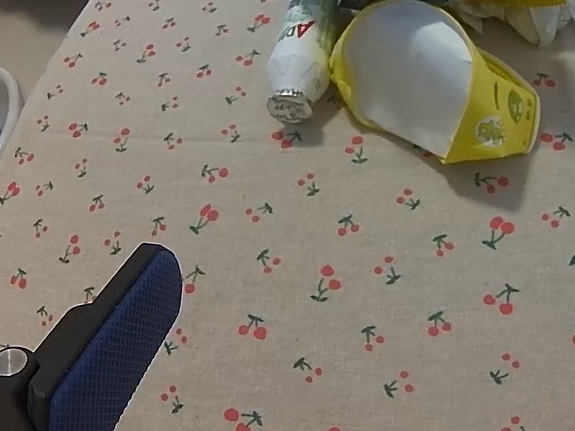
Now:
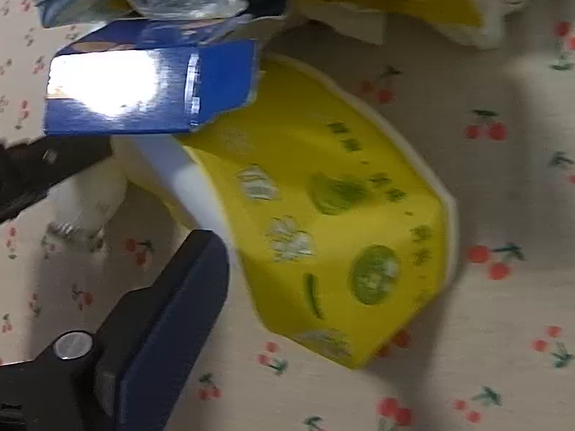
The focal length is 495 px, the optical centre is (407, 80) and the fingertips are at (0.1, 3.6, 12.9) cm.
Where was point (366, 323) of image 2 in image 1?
[511, 130]
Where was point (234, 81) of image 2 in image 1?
out of view
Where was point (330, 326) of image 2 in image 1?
[501, 116]
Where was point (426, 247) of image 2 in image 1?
[530, 112]
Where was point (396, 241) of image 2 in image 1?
[522, 97]
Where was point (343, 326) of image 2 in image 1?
[505, 122]
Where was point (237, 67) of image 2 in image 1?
out of view
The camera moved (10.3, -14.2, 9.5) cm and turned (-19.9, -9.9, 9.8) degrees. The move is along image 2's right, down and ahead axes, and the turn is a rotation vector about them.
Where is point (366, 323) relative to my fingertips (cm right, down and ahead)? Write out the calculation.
Same point in image 1: (511, 130)
Lens distortion: large, but it has little effect on this depth
Corrected for the turn = (511, 130) rotated by (19.9, 9.9, -9.8) degrees = (602, -75)
Shift in y = -75 − 323 = -398 px
Pixels from centre = -75 − 80 = -155 px
Depth = (focal length × move down − pixels from centre × move ahead) ÷ shift = (495 × (-14.2) − (-155) × 9.5) ÷ (-398) = (-7029 − (-1472.5)) ÷ (-398) = -5556.5 ÷ (-398) = 14.0 cm
Right of the camera ≈ -1.3 cm
Down from the camera ≈ 7.6 cm
From the fingertips = (right, down, depth) − fingertips = (-1.3, 7.6, 14.0) − (0.1, 3.6, 12.9) = (-1.4, 4.0, 1.1) cm
Would closing now pinch that exact spot? no
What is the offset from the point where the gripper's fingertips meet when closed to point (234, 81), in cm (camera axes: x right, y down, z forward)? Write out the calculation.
Same point in image 1: out of view, so can't triangulate
Depth by eye ≈ 12.2 cm
Right of the camera = (x − centre x) × depth ÷ focal length = (234 − 407) × 12.2 ÷ 495 = -4.3 cm
Down from the camera = (y − centre y) × depth ÷ focal length = (81 − 80) × 12.2 ÷ 495 = 0.0 cm
From the fingertips = (right, down, depth) − fingertips = (-4.3, 0.0, 12.2) − (0.1, 3.6, 12.9) = (-4.4, -3.6, -0.7) cm
Would closing now pinch that exact spot? no
